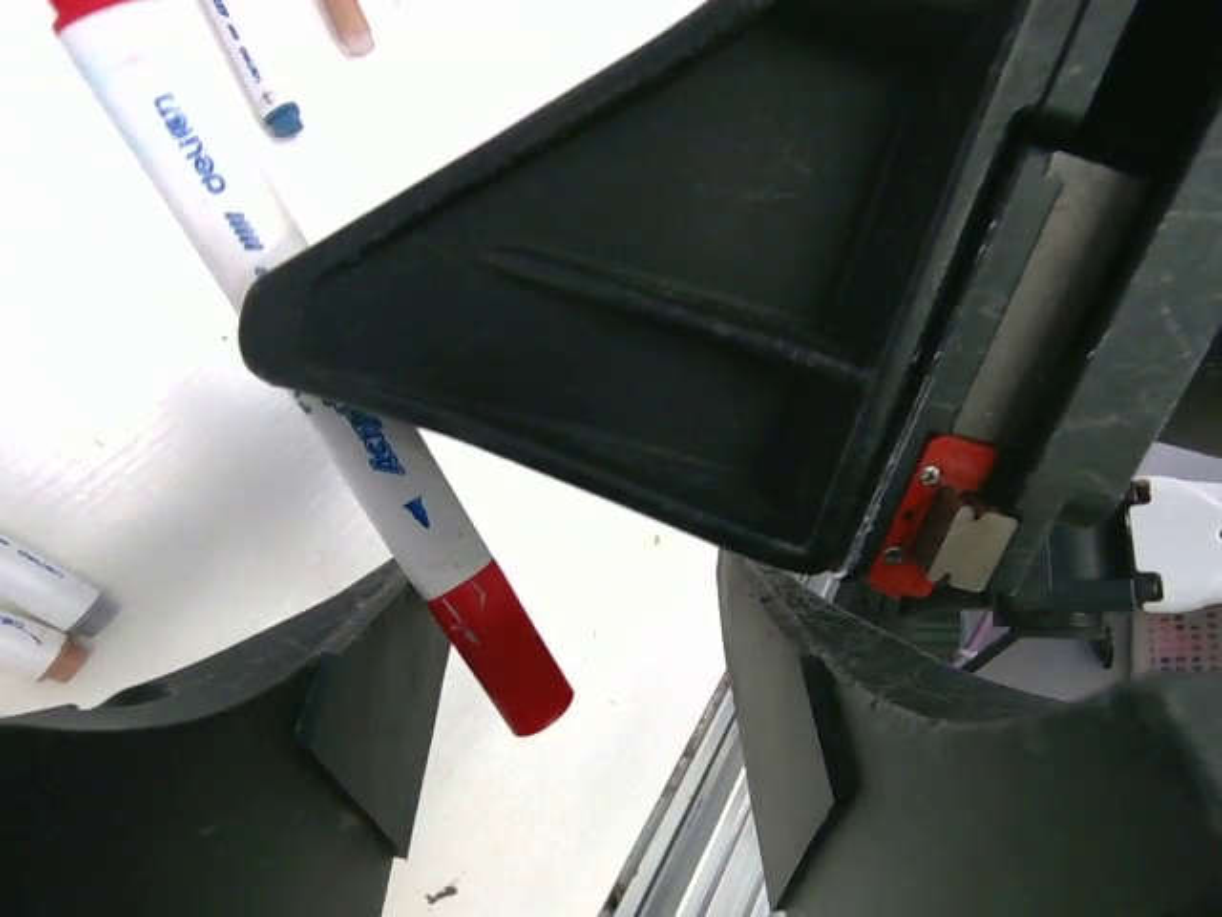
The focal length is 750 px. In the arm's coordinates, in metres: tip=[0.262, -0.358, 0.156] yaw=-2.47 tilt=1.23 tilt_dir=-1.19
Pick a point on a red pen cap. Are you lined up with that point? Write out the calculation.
Red pen cap: at (482, 616)
Where the gripper would land if it went straight down: (587, 550)
Error right in the image ≈ -0.030 m
Error up in the image ≈ -0.013 m
Image right, in the arm's axes = (cos(yaw), sin(yaw)) = (cos(-2.47), sin(-2.47)) = (-0.783, -0.622)
Image up, in the arm's axes = (-sin(yaw), cos(yaw)) = (0.622, -0.783)
Move = error right * image right + error up * image up = -0.030 * (-0.783, -0.622) + (-0.013) * (0.622, -0.783) = (0.015, 0.029) m
New position = tip + move = (0.262, -0.358) + (0.015, 0.029) = (0.277, -0.329) m
Distance to move = sqrt(0.015^2 + 0.029^2) = 0.033 m
Lined up (within 0.02 m)? 0.033 >= 0.02, so no
